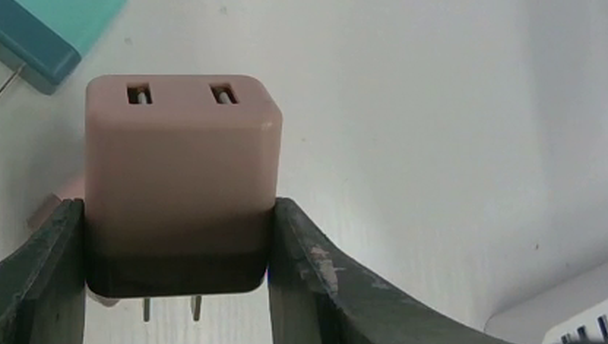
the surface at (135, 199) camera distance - 0.125 metres
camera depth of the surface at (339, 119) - 0.279 metres
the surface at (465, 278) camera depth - 0.303 metres
